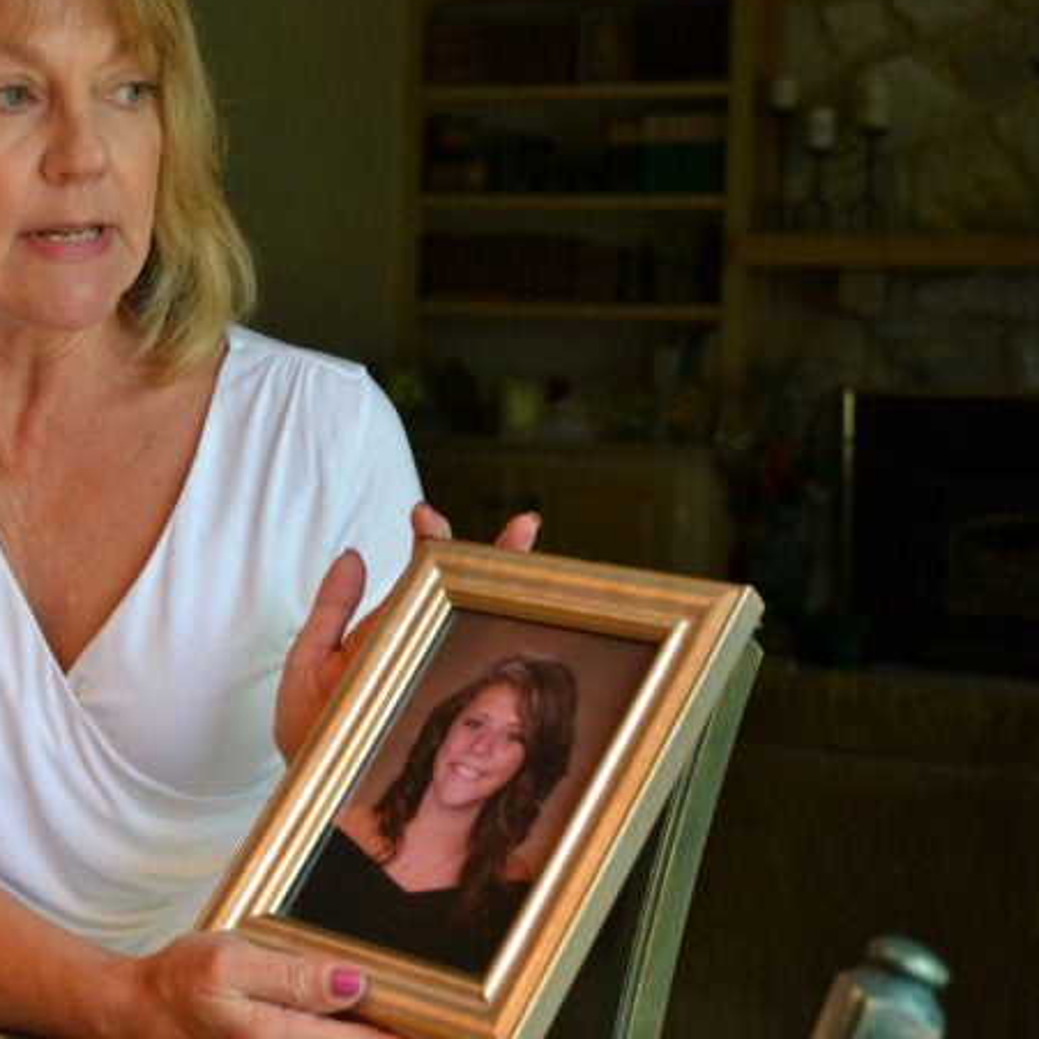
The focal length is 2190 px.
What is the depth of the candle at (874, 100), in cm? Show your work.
Opposite edges: (872, 75), (872, 133)
Actual size ~ 18.3 cm
Size in the image = 133 - 75 = 58 px
Distance from the camera = focal length * actual size / size in the image = 2190 * 18.3 / 58 = 691.0 cm
